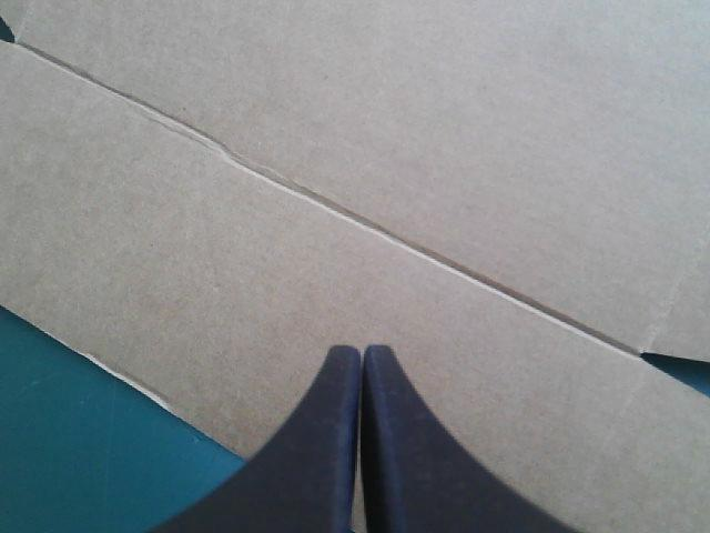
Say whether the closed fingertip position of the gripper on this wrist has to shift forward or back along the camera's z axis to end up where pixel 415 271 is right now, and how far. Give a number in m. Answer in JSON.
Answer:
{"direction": "forward", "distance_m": 0.096}

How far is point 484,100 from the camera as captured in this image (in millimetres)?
229

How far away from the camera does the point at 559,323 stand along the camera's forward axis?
20.9 centimetres

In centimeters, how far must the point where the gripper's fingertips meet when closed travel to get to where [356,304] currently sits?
9.5

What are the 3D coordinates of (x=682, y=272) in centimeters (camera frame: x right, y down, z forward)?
(12.3, 1.2, 20.7)

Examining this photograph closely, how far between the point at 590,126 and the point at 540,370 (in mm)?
99

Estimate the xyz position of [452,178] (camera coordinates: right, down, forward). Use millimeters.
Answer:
(40, -25, 223)

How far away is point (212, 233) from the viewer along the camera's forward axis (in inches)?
9.09

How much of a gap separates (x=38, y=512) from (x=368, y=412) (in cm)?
17.6

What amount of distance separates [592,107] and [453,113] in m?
0.06

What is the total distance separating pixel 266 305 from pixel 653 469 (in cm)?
15.2

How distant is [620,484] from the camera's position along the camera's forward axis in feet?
0.63

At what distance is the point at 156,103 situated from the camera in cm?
24.7

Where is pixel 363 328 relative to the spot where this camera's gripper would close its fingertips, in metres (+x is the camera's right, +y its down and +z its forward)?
(0.002, 0.002, 0.092)

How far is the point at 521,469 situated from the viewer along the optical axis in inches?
7.71

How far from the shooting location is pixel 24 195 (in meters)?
0.24

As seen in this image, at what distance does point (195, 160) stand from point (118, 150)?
0.04 metres

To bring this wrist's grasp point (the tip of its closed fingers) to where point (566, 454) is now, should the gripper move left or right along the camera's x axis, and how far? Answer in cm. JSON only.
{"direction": "right", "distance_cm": 7.4}

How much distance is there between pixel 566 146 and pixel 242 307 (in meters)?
0.14

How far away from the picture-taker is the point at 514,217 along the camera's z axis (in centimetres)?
21.7

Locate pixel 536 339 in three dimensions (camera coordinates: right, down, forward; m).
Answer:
(0.069, 0.037, 0.208)

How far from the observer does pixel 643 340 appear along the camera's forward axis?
0.667 ft
